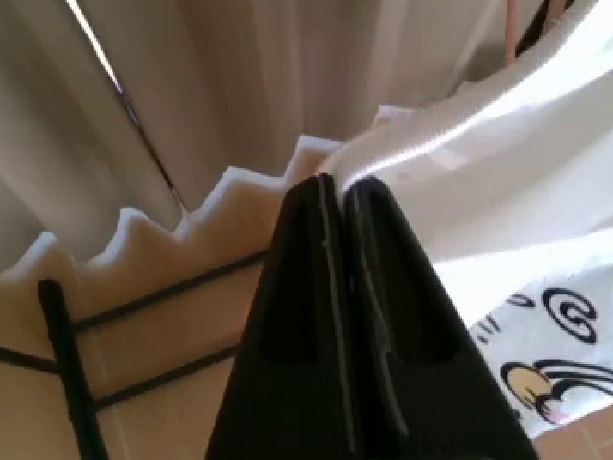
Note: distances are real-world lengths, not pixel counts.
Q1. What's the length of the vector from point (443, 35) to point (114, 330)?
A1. Around 864 millimetres.

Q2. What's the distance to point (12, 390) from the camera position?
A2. That's 1067 millimetres.

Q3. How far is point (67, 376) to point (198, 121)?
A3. Straight line: 555 millimetres.

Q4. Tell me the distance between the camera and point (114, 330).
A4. About 1126 millimetres from the camera.

